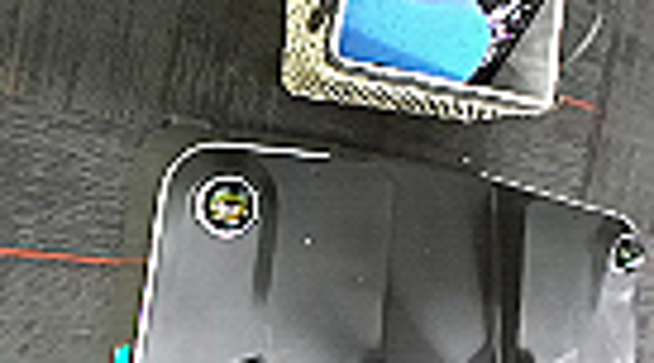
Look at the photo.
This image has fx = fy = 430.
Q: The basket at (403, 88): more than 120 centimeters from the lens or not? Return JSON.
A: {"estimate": false}
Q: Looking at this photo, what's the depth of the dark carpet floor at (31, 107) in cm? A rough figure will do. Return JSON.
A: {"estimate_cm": 54}
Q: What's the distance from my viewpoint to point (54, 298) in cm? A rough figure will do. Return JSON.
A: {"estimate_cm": 56}
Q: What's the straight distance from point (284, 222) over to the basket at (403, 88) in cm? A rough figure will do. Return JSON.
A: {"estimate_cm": 28}
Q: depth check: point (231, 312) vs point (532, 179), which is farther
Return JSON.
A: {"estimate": "point (532, 179)"}
